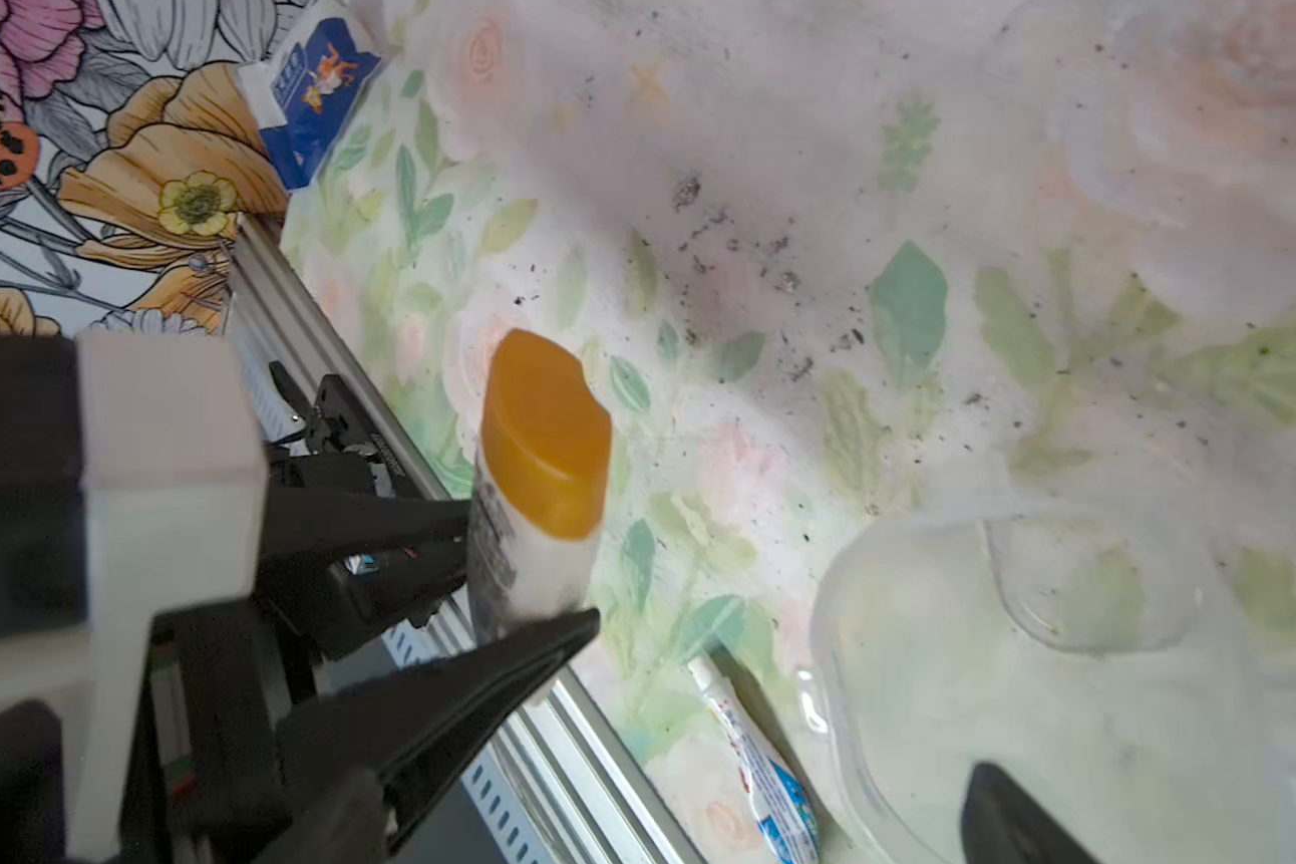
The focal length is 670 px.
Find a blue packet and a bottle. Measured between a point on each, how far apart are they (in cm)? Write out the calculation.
Blue packet: at (301, 88), depth ≈ 48.9 cm
Bottle: at (542, 426), depth ≈ 15.0 cm
Gap in the image plane ≈ 32.4 cm
Depth gap = 48.9 − 15.0 = 33.9 cm
Distance = √(gap in the image plane² + depth gap²) = √(32.4² + 33.9²) = 46.9 cm
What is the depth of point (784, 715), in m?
0.318
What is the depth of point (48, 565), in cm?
9.6
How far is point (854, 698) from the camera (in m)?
0.297
